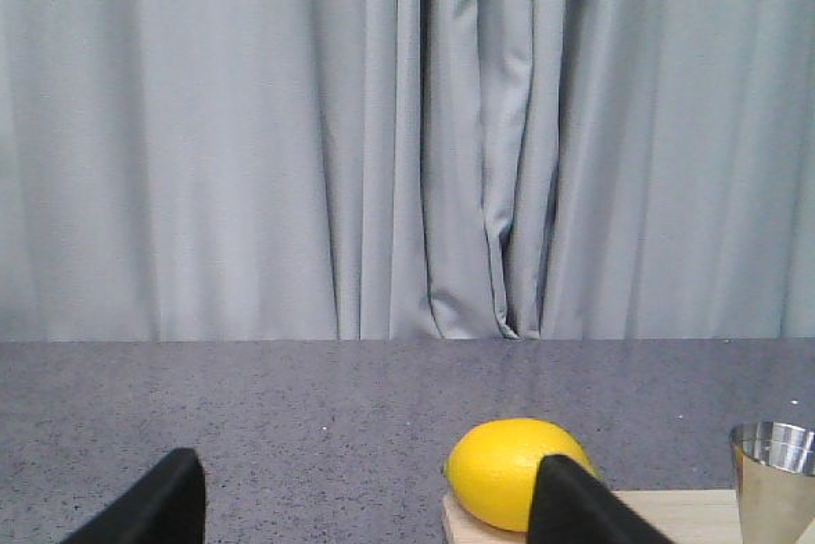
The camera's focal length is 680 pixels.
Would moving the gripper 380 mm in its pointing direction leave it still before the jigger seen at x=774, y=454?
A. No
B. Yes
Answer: A.
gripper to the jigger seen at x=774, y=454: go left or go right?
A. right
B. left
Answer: A.
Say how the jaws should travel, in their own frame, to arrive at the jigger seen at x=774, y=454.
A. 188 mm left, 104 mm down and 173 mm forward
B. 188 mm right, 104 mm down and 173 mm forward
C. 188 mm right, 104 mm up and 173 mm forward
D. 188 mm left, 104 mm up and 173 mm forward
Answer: B.
